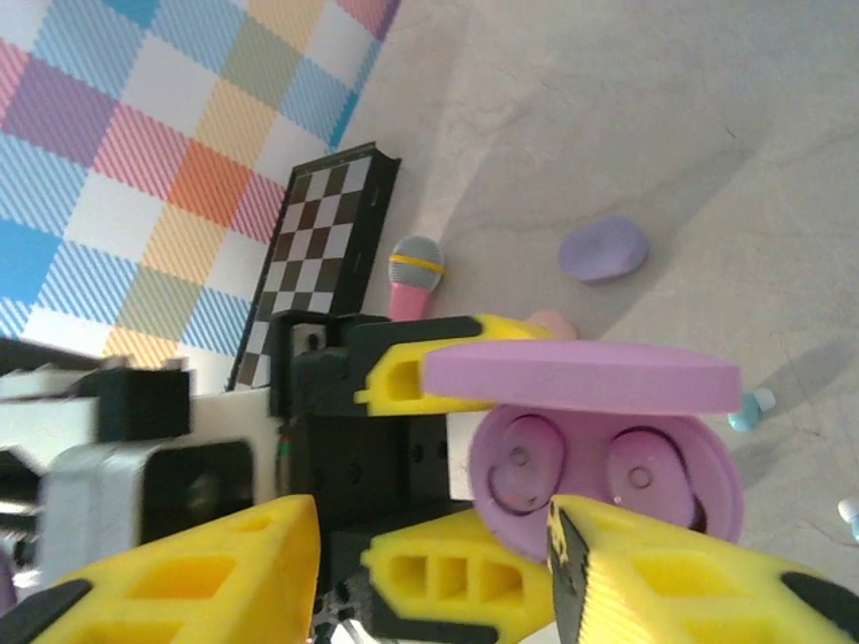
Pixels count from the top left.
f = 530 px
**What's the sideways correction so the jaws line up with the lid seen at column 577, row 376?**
0.023 meters to the right

